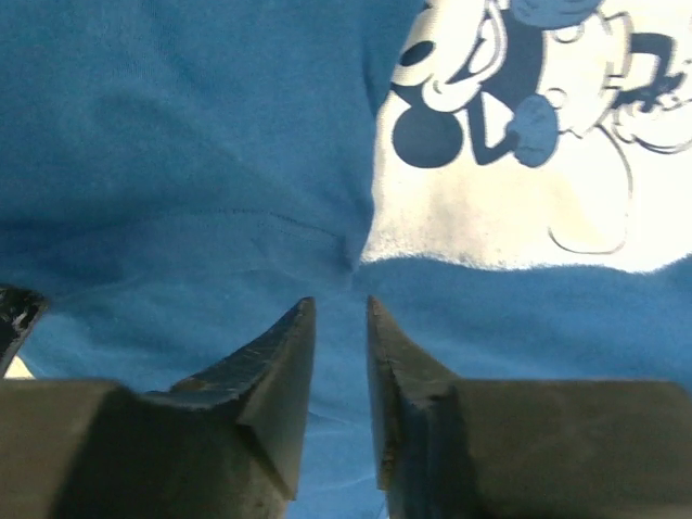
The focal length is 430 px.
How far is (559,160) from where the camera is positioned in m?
0.160

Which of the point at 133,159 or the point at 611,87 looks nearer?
the point at 611,87

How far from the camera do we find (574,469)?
2.9cm

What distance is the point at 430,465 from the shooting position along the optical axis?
47mm

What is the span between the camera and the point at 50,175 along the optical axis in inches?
6.91

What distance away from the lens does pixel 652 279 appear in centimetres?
18.1

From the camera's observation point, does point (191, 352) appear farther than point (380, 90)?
Yes

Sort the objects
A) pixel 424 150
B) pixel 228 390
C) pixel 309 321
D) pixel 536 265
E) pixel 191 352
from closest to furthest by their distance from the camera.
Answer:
1. pixel 228 390
2. pixel 309 321
3. pixel 424 150
4. pixel 536 265
5. pixel 191 352

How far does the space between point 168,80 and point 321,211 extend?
7.4 cm

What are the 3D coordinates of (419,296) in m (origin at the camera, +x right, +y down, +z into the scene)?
(0.033, 0.017, 0.194)

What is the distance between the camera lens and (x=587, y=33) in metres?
0.138

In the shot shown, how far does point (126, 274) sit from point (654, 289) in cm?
24.1

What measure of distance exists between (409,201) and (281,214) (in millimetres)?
54

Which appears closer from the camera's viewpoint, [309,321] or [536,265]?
[309,321]

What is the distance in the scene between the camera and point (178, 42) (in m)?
0.146

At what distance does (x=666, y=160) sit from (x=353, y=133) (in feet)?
0.392

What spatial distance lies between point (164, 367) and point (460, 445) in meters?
0.231

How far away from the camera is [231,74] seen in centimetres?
15.1

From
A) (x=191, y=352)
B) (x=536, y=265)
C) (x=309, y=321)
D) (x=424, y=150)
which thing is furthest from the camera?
(x=191, y=352)

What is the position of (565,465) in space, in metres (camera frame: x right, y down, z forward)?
(0.015, 0.014, 0.029)

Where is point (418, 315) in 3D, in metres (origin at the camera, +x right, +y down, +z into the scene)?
(0.034, 0.026, 0.200)

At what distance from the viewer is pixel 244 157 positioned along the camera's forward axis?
167mm

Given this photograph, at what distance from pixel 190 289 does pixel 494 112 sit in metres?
0.155
